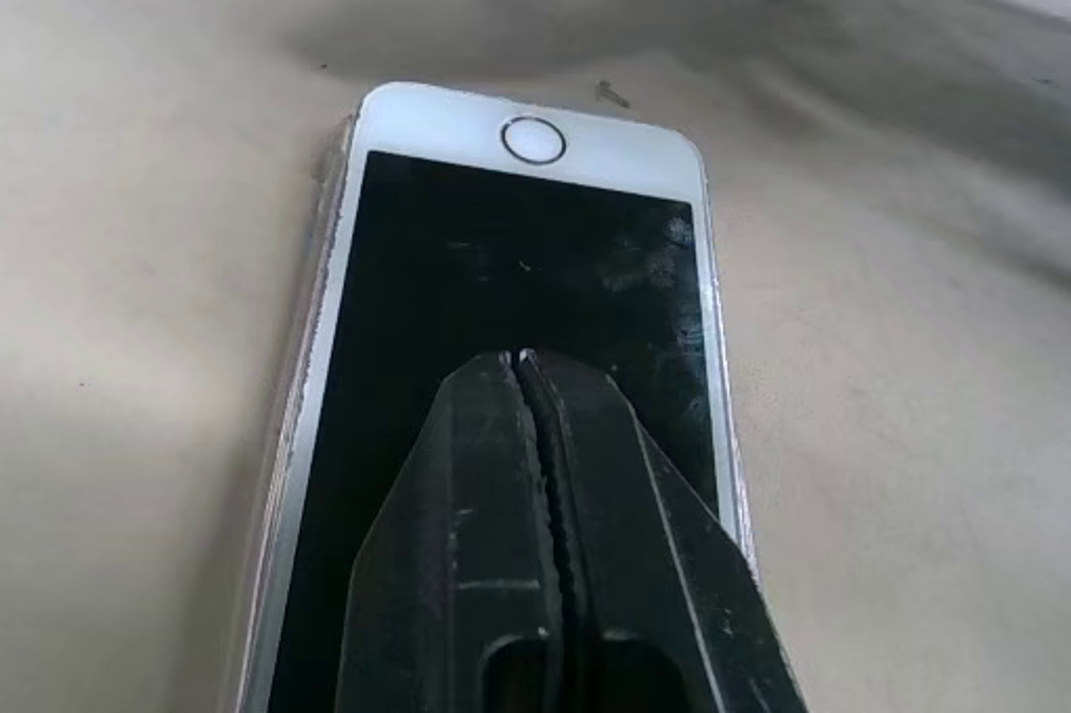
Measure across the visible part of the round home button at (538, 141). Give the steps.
True size ≈ 1.0 cm
Edges: (504, 141), (564, 141)
Size in the image = 564 − 504 = 60 px
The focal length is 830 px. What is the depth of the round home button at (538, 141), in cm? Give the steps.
Distance = focal length × true size / size in the image = 830 × 1.0 / 60 = 13.8 cm
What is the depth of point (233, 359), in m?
0.117
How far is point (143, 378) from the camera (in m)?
0.114
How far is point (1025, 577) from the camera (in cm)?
11.7
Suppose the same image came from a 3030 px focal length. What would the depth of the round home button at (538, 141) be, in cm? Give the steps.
Distance = focal length × true size / size in the image = 3030 × 1.0 / 60 = 50.5 cm
